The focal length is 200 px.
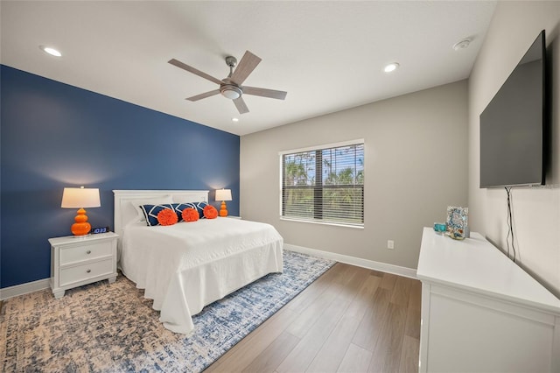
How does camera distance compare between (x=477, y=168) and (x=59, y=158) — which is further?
(x=59, y=158)

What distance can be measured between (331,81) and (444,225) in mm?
2030

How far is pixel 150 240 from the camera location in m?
2.29

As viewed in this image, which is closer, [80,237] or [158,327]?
[158,327]

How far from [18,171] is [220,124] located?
9.26 feet

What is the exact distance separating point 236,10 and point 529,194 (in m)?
2.21

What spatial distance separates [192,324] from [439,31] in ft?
10.9

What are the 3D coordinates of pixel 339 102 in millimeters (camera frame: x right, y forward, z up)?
(934, 3133, 1302)

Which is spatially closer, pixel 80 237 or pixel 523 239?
pixel 523 239

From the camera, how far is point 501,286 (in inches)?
32.8

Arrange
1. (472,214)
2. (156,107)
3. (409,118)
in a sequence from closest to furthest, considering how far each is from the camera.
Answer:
(472,214), (409,118), (156,107)

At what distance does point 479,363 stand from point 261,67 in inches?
106

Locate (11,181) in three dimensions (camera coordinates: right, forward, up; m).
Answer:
(-3.06, 2.30, 0.05)

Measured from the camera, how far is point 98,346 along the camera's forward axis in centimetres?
157

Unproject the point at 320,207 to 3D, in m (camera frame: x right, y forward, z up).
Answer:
(0.77, 3.79, -0.40)

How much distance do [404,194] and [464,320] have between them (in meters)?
2.25

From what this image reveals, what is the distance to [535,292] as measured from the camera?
0.79 metres

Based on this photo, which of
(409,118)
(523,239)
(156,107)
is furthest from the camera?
(156,107)

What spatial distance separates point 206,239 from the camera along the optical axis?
215 cm

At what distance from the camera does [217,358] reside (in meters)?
1.48

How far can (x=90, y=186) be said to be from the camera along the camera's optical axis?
2.81 metres

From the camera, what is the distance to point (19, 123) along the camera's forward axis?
7.68ft

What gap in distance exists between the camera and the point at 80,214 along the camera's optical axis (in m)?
2.58
